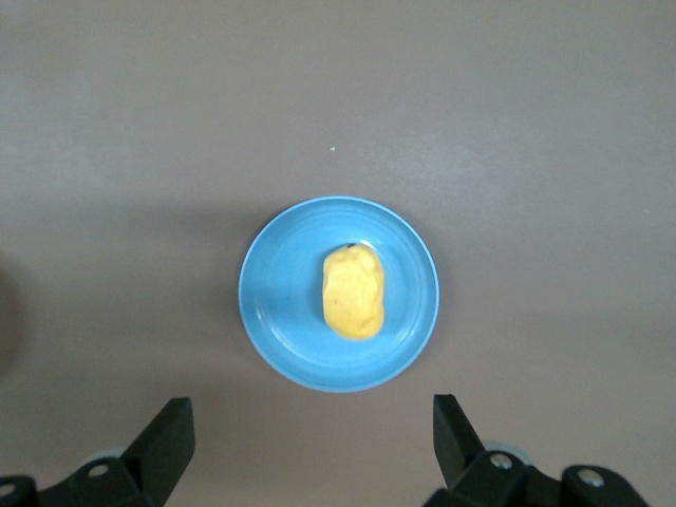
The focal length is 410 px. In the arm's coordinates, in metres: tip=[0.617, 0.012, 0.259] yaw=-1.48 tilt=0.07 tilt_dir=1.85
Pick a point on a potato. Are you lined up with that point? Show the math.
Potato: pixel (353, 290)
Spot straight below the gripper: (341, 291)
Offset right in the image ~ 0.010 m
Offset up in the image ~ 0.001 m
Image right, in the arm's axes = (cos(yaw), sin(yaw)) = (cos(-1.48), sin(-1.48)) = (0.091, -0.996)
Image up, in the arm's axes = (-sin(yaw), cos(yaw)) = (0.996, 0.091)
Move = offset right * image right + offset up * image up = 0.010 * (0.091, -0.996) + 0.001 * (0.996, 0.091) = (0.002, -0.010) m
Target = tip + move = (0.617, 0.012) + (0.002, -0.010) = (0.619, 0.002) m
Distance to move = sqrt(0.002**2 + (-0.010)**2) = 0.010 m
Lined up (within 0.02 m)? 0.010 < 0.02, so yes
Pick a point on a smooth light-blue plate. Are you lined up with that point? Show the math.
Smooth light-blue plate: pixel (282, 269)
Spot straight below the gripper: (341, 291)
Offset right in the image ~ -0.062 m
Offset up in the image ~ 0.014 m
Image right, in the arm's axes = (cos(yaw), sin(yaw)) = (cos(-1.48), sin(-1.48)) = (0.091, -0.996)
Image up, in the arm's axes = (-sin(yaw), cos(yaw)) = (0.996, 0.091)
Move = offset right * image right + offset up * image up = -0.062 * (0.091, -0.996) + 0.014 * (0.996, 0.091) = (0.008, 0.063) m
Target = tip + move = (0.617, 0.012) + (0.008, 0.063) = (0.625, 0.075) m
Distance to move = sqrt(0.008**2 + 0.063**2) = 0.064 m
Lined up (within 0.02 m)? 0.064 >= 0.02, so no
